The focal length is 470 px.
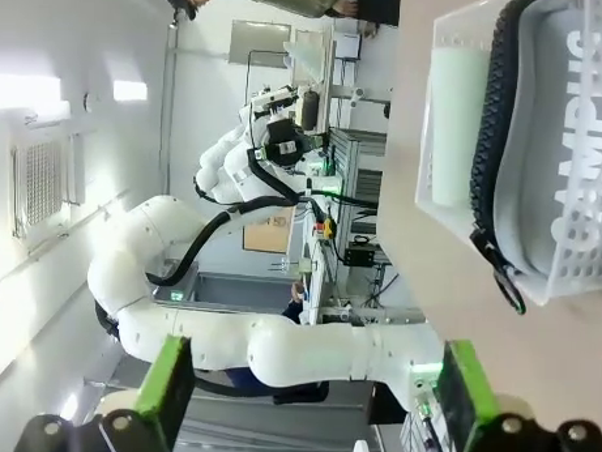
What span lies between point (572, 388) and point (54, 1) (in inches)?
126.00

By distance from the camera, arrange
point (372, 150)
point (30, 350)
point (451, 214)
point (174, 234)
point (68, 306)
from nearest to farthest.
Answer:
point (451, 214), point (174, 234), point (372, 150), point (30, 350), point (68, 306)

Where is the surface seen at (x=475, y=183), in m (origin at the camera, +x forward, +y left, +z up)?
(0.300, -0.117, 0.027)

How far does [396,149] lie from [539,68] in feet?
2.070

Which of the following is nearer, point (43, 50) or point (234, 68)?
point (43, 50)

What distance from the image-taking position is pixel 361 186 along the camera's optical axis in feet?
7.464

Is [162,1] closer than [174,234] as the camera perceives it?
No

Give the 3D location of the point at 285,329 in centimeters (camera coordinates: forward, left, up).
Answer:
(81.5, 2.7, -18.2)

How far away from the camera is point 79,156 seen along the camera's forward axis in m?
3.137

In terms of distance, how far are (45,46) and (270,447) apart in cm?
342.2

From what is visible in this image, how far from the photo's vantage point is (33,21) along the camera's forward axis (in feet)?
7.530

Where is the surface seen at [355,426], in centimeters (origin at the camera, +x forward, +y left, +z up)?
(396.4, -49.6, -179.8)

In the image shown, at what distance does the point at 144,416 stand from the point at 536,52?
0.294m

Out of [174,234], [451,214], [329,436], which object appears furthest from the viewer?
[329,436]

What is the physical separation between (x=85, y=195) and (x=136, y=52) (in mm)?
1633

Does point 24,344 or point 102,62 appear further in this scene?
point 102,62

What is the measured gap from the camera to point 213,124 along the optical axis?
16.606 feet

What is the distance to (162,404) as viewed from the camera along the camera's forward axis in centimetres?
10.4

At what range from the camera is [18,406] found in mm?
2444

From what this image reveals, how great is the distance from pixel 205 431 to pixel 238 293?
1702mm

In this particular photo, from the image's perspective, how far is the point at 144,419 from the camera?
0.315 ft

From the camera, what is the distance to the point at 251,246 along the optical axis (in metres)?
3.141

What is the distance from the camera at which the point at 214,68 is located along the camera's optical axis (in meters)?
4.839
